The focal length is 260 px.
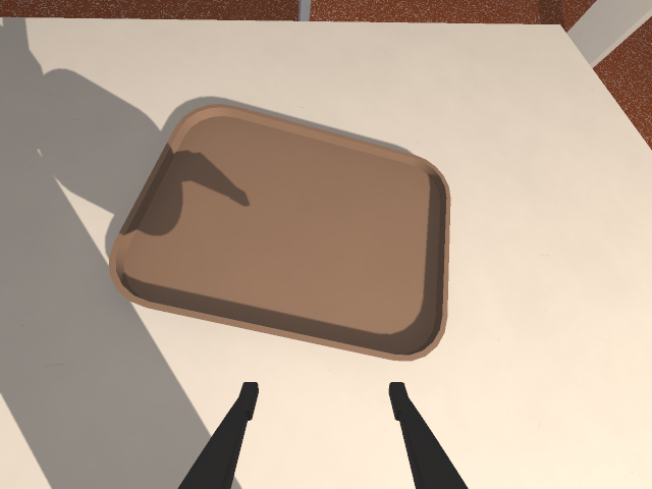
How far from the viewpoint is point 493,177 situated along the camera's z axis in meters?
0.31

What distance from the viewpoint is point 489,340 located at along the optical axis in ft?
0.80

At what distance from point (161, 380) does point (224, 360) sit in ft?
0.15

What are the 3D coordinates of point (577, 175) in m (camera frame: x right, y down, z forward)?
(0.319, -0.087, 0.335)

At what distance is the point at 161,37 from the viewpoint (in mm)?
311

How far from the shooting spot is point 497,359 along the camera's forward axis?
0.24m

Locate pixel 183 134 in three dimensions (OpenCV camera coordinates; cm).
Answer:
(-14.3, -11.0, 26.5)

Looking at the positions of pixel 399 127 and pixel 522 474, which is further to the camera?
pixel 399 127

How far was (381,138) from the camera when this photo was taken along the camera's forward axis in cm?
30.8

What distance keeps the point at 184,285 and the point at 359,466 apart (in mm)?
194

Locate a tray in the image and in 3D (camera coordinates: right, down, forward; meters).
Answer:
[290, 235], at (-0.033, -0.008, 0.247)

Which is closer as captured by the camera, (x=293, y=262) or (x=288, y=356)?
(x=288, y=356)

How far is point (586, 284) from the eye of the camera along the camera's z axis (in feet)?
0.92

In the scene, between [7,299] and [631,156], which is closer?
[7,299]

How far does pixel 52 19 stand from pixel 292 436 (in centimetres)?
49.4

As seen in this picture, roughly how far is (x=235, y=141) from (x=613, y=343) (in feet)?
1.42

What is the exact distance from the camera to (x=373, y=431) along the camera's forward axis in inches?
8.11

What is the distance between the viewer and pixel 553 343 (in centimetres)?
25.3
